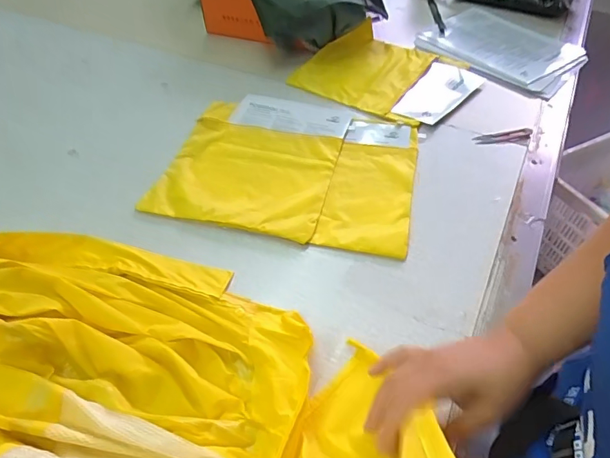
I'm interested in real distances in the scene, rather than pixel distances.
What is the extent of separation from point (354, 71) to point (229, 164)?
37.7 centimetres

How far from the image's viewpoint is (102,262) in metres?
0.564

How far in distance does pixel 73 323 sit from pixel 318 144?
452 millimetres

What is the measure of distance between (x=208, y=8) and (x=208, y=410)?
2.775ft

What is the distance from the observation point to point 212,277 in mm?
556

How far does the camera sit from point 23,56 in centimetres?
93.6

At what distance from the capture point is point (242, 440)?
0.423m

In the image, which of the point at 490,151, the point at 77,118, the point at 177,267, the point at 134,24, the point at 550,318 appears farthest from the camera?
the point at 134,24

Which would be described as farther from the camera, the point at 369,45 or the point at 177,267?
the point at 369,45

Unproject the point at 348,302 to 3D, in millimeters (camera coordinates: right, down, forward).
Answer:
(54, 90, 535)

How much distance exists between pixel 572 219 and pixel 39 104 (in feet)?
5.234

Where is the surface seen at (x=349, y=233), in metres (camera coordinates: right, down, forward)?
(0.063, 0.007, 0.604)

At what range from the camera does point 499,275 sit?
56.2 centimetres

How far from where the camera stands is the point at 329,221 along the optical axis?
62.1 centimetres

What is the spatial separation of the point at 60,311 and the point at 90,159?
641 millimetres

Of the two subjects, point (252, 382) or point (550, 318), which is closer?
point (550, 318)

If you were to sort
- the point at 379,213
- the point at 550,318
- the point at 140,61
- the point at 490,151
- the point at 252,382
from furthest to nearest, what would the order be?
the point at 140,61 > the point at 490,151 > the point at 379,213 > the point at 252,382 > the point at 550,318

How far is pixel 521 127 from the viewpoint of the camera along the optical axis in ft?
2.576

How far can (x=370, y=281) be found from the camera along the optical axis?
21.92 inches

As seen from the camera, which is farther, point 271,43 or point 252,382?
point 271,43

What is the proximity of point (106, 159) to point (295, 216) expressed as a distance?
0.634 m

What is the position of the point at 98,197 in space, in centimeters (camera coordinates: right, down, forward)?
(-50.2, -7.8, 105.5)

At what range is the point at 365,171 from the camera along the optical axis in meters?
0.707
